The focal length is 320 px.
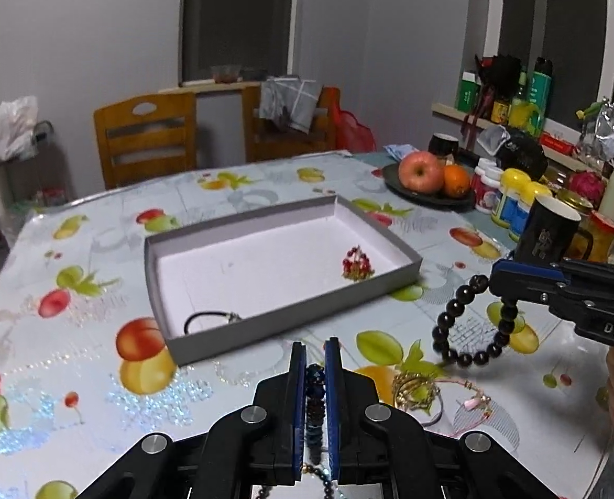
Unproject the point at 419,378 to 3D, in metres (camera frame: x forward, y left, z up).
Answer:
(0.264, -0.102, -0.117)

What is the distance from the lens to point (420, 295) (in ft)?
1.201

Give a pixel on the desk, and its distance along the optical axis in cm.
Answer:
(55, 398), 21.0 cm

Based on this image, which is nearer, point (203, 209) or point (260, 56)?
point (203, 209)

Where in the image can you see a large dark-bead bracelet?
[472, 324]

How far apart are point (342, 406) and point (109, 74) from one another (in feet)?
4.672

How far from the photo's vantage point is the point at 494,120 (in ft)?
2.963

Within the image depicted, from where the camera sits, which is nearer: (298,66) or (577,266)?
(577,266)

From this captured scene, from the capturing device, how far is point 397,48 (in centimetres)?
120.2

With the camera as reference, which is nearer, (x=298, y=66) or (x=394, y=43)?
(x=394, y=43)

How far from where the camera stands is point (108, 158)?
1.066 meters

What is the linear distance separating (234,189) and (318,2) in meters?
1.239

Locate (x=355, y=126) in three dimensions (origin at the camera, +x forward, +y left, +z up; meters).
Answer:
(1.341, -0.211, 0.545)

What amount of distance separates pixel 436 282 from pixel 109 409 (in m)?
0.392

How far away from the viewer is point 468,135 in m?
0.998

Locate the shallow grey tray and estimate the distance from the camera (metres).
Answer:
(265, 317), 0.280 metres

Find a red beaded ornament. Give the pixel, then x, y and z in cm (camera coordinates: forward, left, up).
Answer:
(358, 264), at (39.2, -6.2, -1.8)

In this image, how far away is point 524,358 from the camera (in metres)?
0.279

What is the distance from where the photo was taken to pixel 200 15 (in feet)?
3.588

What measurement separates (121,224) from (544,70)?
1.209m

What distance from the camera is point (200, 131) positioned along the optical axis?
4.301 feet
